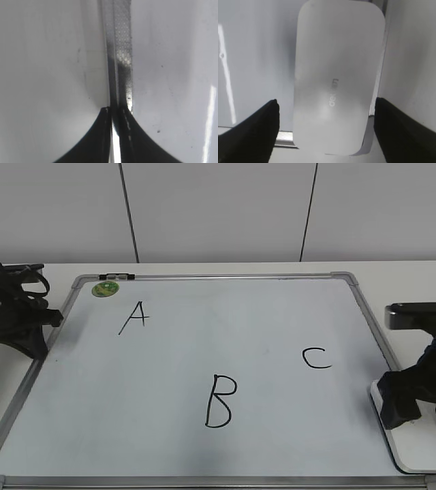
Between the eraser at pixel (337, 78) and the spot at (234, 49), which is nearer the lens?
The eraser at pixel (337, 78)
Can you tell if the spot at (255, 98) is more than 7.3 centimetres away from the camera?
Yes
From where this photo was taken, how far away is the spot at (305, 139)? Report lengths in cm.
15.3 centimetres
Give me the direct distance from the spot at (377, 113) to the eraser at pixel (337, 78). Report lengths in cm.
4.0 centimetres
